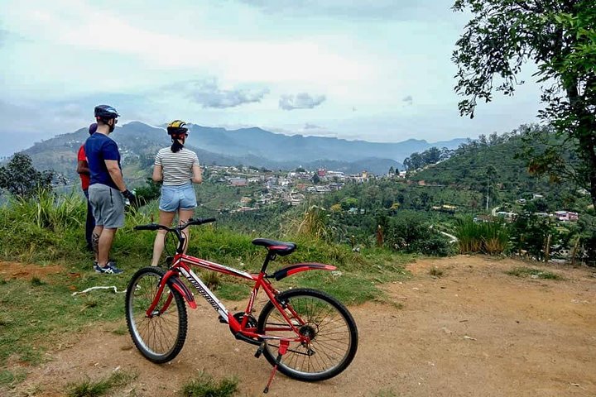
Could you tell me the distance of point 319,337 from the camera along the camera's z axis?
2.92 meters

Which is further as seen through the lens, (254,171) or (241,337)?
(254,171)

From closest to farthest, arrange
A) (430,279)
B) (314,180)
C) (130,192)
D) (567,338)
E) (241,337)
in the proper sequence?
(241,337) → (567,338) → (130,192) → (430,279) → (314,180)

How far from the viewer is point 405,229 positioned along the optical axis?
26.0 ft

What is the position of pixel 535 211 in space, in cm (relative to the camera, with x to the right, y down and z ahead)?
(497, 27, 812)

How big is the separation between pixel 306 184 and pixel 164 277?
83.3 ft

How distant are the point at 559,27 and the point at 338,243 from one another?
4.71 meters

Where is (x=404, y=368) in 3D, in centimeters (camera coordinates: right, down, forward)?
(87, 139, 316)

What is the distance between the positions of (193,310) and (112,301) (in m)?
0.90

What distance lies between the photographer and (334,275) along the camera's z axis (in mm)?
5609

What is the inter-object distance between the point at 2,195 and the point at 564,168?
34.3 feet

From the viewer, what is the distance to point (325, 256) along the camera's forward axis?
255 inches

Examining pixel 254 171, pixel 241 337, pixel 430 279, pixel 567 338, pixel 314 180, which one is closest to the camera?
pixel 241 337

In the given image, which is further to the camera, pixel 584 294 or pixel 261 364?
pixel 584 294

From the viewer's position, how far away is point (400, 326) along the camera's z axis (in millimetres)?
4055

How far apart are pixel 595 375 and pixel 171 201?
4488 millimetres

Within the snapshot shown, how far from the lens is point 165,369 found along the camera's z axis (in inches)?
117

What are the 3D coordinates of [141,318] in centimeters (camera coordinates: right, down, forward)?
(-134, 103, 332)

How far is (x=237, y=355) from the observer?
3.25 metres

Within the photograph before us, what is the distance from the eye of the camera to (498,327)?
13.7 feet

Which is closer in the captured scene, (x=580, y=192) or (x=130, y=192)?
(x=130, y=192)

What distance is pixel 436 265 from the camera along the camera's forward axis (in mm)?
6777

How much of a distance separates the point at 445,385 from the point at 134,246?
487 cm
